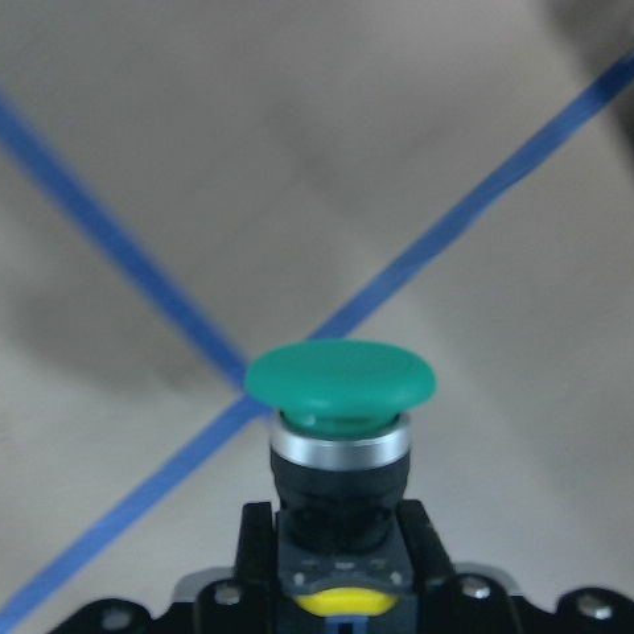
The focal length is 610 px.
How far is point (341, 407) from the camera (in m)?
0.13
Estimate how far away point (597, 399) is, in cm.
25.3
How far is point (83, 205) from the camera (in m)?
0.20
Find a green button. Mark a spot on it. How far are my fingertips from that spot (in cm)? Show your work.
Where the fingertips would meet: pixel (331, 539), depth ≈ 16.0 cm
Green button: pixel (337, 388), depth ≈ 12.9 cm
Forward = object depth - fingertip depth = 12.9 - 16.0 = -3.1 cm
Right of the fingertips ≈ -0.1 cm
Down from the fingertips ≈ -4.3 cm
Total distance = sqrt(forward^2 + right^2 + down^2) = sqrt((-3.1)^2 + (-0.1)^2 + (-4.3)^2) = 5.3 cm
